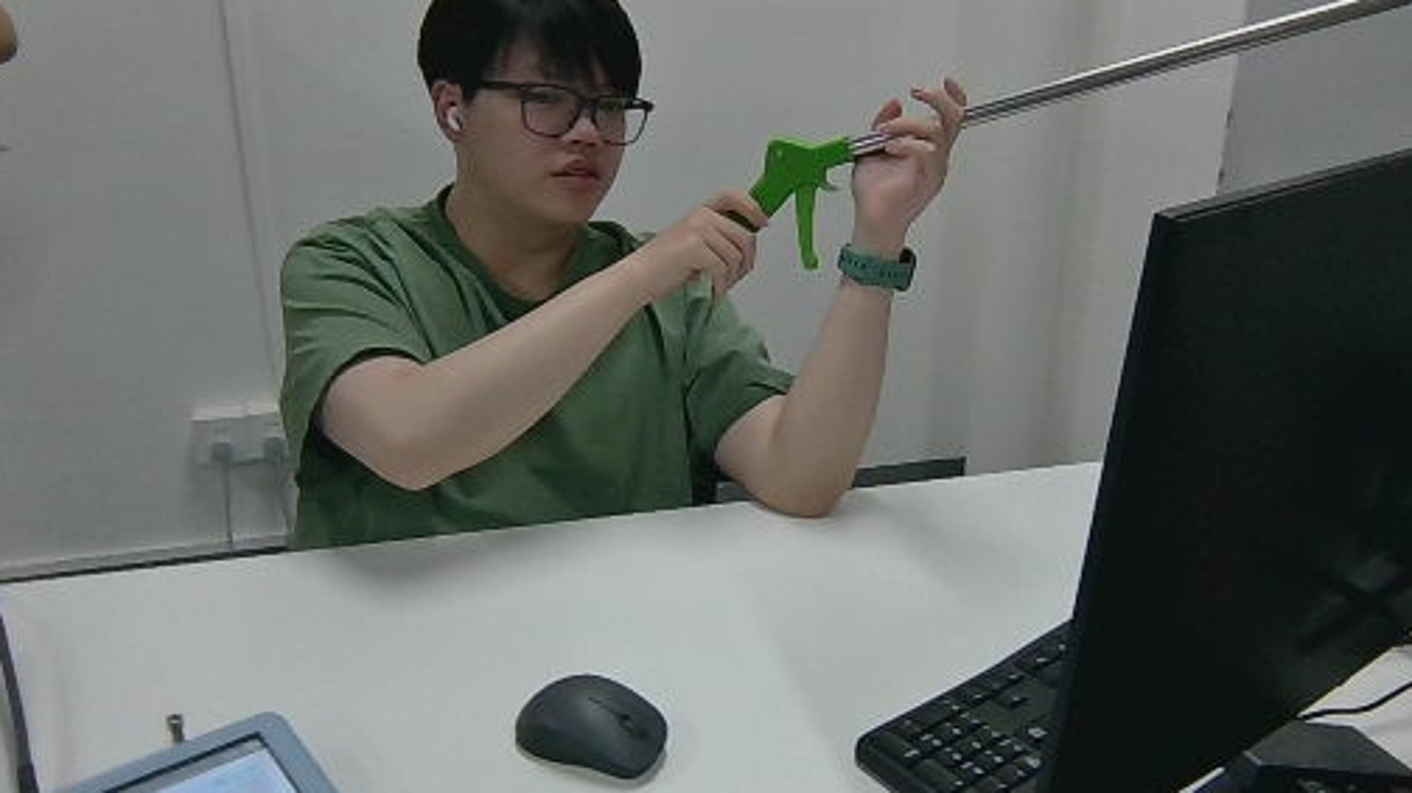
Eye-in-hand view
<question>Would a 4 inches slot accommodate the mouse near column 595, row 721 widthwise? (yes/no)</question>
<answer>Yes.</answer>
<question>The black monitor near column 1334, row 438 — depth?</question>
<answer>24 inches.</answer>
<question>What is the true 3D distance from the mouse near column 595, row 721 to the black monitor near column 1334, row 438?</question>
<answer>20 inches.</answer>
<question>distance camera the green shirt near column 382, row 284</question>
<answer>45 inches.</answer>
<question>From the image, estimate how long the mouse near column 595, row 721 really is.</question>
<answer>4 inches.</answer>
